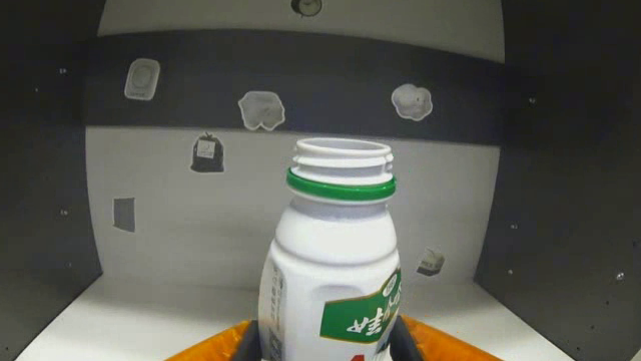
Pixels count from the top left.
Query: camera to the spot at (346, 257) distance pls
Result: 3.7 inches
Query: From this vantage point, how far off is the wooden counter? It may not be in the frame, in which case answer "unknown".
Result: unknown
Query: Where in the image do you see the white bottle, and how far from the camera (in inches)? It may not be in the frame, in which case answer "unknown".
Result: (330, 295), 3.7 inches
